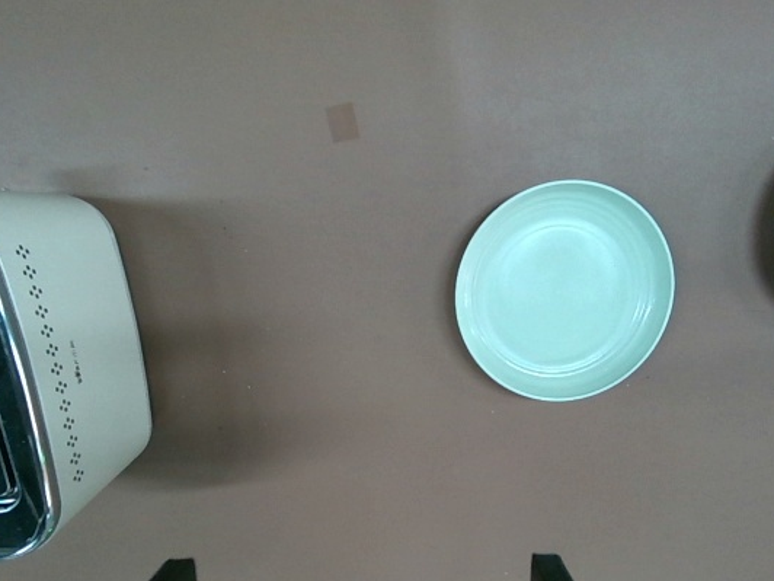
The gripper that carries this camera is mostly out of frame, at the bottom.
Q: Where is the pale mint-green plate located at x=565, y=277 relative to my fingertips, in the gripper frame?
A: Shift 15.9 cm right, 10.3 cm up and 36.5 cm forward.
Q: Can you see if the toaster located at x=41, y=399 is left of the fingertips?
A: yes
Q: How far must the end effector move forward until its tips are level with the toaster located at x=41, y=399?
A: Around 20.2 cm to go.
